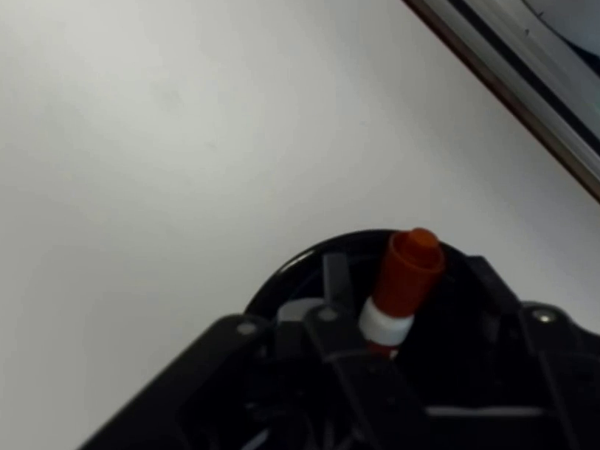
Need to know if the marker located at (407, 276) is further from the camera than point (475, 106). True or false?
false

Tell me how far into the scene point (383, 305) sits, measured from the camera.
7 inches

What's the camera depth reading for point (15, 183)?
10 inches

How far from the marker located at (407, 276) is point (15, 183)?
7 inches

quick check: point (19, 398) or point (448, 138) closer to cam?
point (19, 398)

Checking: how far is point (21, 51) from my camera right now?
10 inches

What depth would a depth sensor at the camera report for point (130, 146)?
10 inches

